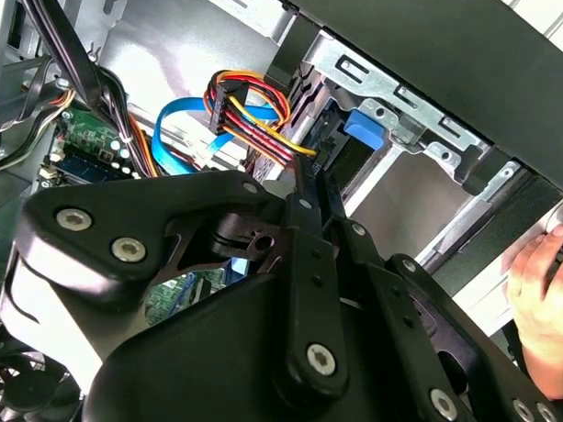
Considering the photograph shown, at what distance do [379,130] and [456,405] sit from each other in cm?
10.5

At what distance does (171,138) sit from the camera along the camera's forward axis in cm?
29.9

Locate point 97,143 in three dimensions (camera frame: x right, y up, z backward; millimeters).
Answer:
(-153, 56, -302)

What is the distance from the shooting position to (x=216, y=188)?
0.10 metres

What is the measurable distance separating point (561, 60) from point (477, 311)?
1.221ft

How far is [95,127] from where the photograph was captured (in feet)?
0.97

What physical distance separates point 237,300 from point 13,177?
1.117 ft

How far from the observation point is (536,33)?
0.12m

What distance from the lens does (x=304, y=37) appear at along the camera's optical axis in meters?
0.12

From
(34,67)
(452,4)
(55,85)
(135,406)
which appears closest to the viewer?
(135,406)

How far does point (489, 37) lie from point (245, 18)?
81 millimetres

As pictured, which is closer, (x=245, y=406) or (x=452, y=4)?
(x=245, y=406)

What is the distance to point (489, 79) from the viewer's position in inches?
4.90

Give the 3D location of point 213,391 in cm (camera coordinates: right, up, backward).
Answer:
(-1.1, -3.0, -6.1)

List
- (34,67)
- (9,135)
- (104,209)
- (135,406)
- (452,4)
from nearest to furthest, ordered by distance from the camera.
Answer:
(135,406) → (104,209) → (452,4) → (34,67) → (9,135)

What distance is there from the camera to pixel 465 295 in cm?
41.2

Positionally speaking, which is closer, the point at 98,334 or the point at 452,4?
the point at 98,334

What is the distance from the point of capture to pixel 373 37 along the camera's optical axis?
4.66 inches

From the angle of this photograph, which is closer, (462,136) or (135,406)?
(135,406)

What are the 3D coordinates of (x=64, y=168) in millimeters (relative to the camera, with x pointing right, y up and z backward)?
(-171, 34, -286)

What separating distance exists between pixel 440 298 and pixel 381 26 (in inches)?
3.50

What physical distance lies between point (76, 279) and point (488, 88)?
0.14 meters

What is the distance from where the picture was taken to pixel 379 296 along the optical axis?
9.3 centimetres
